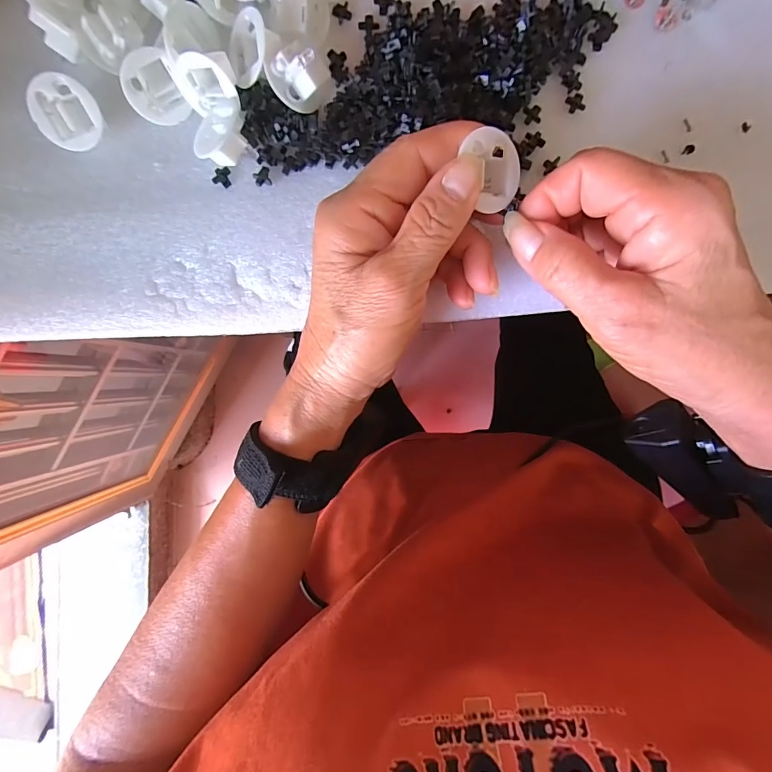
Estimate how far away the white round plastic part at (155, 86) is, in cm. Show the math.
Endpoints: (133, 50), (171, 126)
Physical size ~ 4.4 cm
Size in the image = sqrt((171 - 133)**2 + (126 - 50)**2) = 85 px
Focal length ~ 400 px
Distance from the camera = focal length * physical size / size in the image = 400 * 4.4 / 85 = 20.7 cm
